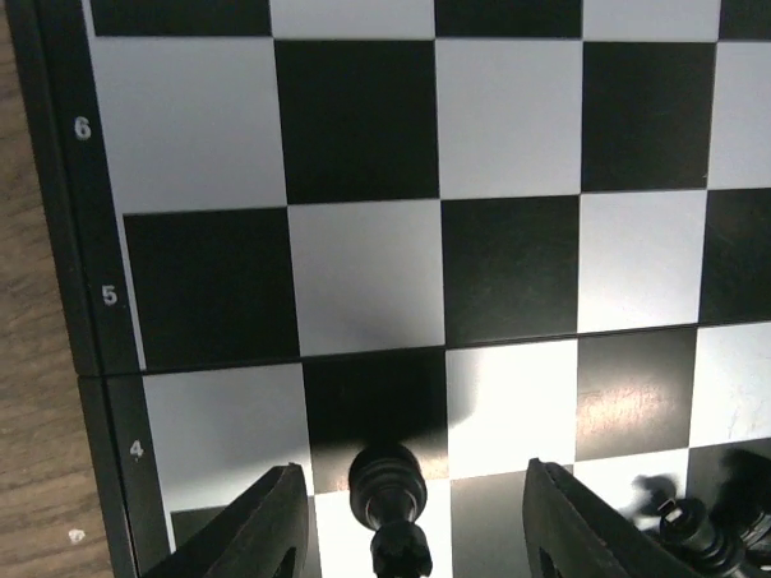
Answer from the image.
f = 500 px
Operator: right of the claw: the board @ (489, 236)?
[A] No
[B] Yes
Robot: [B] Yes
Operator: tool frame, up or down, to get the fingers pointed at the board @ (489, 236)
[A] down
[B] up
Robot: [B] up
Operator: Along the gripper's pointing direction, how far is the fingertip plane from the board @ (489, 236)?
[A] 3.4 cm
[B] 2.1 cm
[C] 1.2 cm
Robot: [A] 3.4 cm
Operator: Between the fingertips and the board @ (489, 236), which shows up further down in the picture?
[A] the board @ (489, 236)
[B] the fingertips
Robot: [B] the fingertips
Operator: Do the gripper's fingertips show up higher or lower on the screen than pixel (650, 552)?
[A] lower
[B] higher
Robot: [B] higher
